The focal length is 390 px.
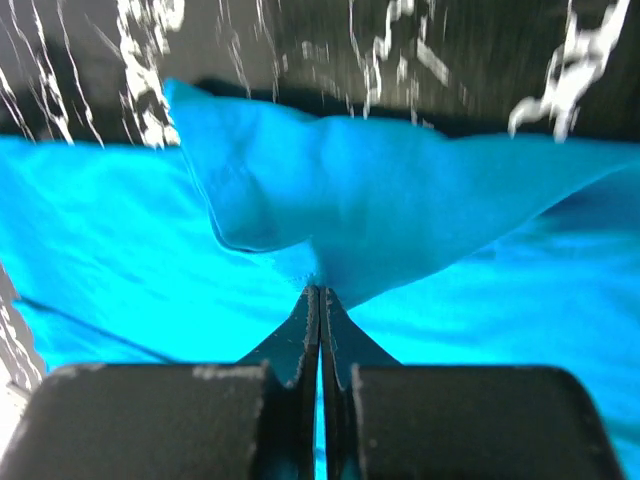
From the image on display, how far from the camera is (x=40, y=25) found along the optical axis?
0.823 feet

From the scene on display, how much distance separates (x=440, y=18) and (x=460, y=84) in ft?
0.081

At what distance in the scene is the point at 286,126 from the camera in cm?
18.1

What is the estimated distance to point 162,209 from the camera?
0.859 feet

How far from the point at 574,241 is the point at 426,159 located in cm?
6.5

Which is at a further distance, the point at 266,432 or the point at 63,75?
the point at 63,75

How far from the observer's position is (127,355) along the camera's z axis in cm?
38.1

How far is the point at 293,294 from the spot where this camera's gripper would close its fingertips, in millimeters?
93

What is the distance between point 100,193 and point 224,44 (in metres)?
0.163

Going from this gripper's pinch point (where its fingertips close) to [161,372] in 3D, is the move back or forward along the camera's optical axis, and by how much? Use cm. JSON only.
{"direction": "back", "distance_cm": 11.5}

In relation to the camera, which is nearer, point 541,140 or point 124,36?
point 541,140

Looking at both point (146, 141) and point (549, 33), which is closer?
point (549, 33)

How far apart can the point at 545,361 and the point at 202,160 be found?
0.630ft

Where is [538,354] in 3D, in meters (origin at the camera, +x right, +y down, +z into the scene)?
(0.098, 0.050, 0.177)

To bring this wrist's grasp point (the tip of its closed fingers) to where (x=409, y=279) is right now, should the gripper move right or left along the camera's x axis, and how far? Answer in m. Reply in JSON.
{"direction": "right", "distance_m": 0.041}

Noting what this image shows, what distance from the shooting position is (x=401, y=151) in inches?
6.40

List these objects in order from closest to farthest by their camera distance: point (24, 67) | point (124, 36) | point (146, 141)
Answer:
point (124, 36), point (146, 141), point (24, 67)

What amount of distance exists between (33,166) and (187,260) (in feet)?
0.534

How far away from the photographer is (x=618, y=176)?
13.4cm

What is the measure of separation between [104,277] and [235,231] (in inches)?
8.03

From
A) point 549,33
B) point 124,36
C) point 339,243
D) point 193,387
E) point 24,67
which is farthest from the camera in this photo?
point 24,67

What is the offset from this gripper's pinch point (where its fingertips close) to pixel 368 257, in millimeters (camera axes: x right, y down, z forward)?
(22, -13, 33)

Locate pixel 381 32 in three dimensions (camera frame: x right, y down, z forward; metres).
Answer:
(0.023, -0.085, 0.155)

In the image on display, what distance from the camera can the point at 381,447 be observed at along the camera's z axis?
0.099 ft

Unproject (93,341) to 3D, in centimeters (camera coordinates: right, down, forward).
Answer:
(-24.2, 10.2, 40.7)

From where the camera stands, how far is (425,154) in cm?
15.8

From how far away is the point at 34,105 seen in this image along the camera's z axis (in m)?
0.291
